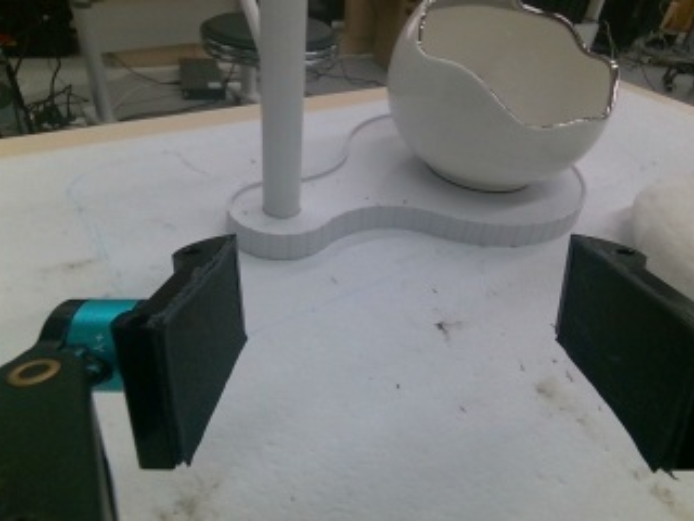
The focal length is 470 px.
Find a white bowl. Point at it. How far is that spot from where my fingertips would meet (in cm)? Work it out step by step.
Where the fingertips would meet: pixel (400, 291), depth ≈ 11.4 cm
White bowl: pixel (489, 137), depth ≈ 25.2 cm
Ahead = object depth − fingertip depth = 25.2 − 11.4 = 13.8 cm
Right of the fingertips ≈ 5.9 cm
Down from the fingertips ≈ -7.3 cm
Distance = √(ahead² + right² + down²) = √(13.8² + 5.9² + (-7.3)²) = 16.7 cm
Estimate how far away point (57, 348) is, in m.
0.074
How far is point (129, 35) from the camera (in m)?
1.538
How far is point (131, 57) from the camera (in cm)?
217.7
